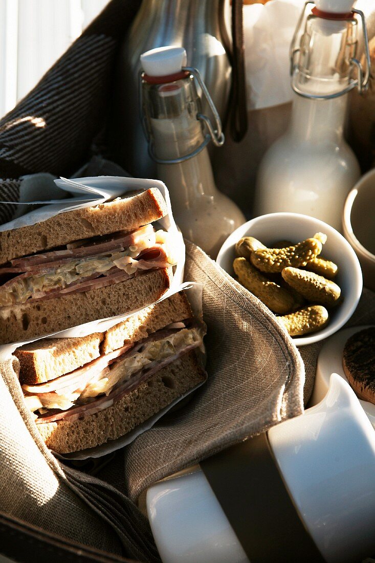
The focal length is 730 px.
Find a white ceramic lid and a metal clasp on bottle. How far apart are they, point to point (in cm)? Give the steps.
White ceramic lid: pixel (163, 61), depth ≈ 40.4 cm
Metal clasp on bottle: pixel (201, 117), depth ≈ 43.6 cm
Offset in the image plane ≈ 3.2 cm
Depth offset = 43.6 - 40.4 = 3.2 cm
Straight-line distance = √(offset in the image plane² + depth offset²) = √(3.2² + 3.2²) = 4.5 cm
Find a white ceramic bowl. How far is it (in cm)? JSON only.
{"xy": [330, 252], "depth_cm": 42.7}
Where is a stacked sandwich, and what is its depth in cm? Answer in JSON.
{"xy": [111, 375], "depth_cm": 38.8}
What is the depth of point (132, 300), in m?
0.38
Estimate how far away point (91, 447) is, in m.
0.38
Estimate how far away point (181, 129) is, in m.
0.43
